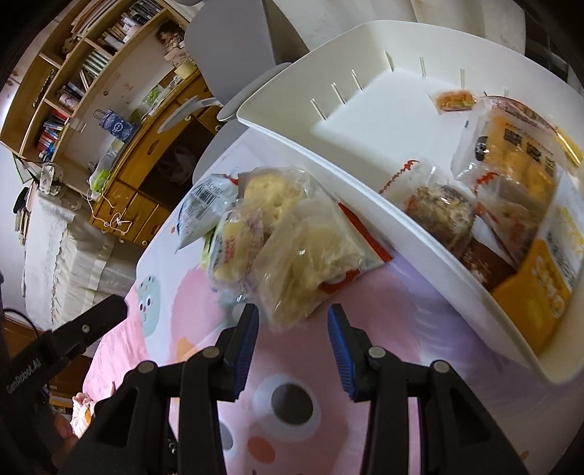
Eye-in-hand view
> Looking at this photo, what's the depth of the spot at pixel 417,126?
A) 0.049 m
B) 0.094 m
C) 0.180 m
C
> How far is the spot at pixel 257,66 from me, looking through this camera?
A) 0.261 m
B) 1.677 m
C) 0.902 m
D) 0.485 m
D
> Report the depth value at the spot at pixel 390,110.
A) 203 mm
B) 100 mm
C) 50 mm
A
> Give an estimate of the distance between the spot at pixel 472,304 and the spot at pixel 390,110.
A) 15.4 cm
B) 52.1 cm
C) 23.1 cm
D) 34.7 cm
C
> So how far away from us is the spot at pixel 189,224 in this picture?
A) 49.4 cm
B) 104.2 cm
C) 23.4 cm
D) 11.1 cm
C
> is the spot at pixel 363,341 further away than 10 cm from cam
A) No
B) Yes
A
